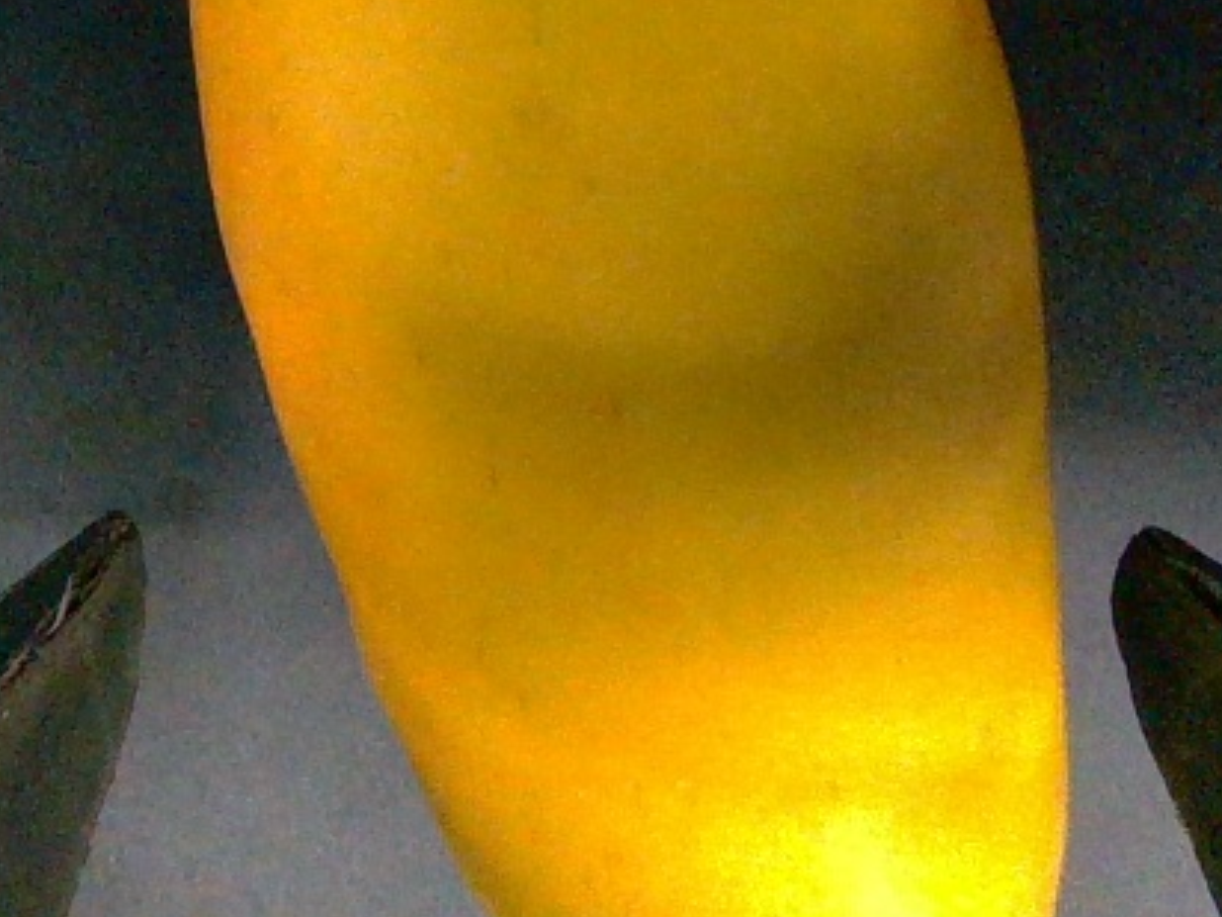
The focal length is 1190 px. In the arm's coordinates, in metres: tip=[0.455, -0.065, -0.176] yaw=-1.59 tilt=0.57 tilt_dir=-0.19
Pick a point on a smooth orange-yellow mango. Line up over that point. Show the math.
Smooth orange-yellow mango: pixel (621, 316)
Where the gripper would land: (624, 564)
Error right in the image ≈ -0.007 m
Error up in the image ≈ 0.021 m
Image right, in the arm's axes = (cos(yaw), sin(yaw)) = (cos(-1.59), sin(-1.59)) = (-0.019, -1.000)
Image up, in the arm's axes = (-sin(yaw), cos(yaw)) = (1.000, -0.019)
Move = error right * image right + error up * image up = -0.007 * (-0.019, -1.000) + 0.021 * (1.000, -0.019) = (0.021, 0.007) m
Goal = tip + move = (0.455, -0.065) + (0.021, 0.007) = (0.476, -0.058) m
Length of the move = sqrt(0.021^2 + 0.007^2) = 0.022 m
Lined up before the move (within 0.02 m)? 0.022 >= 0.02, so no
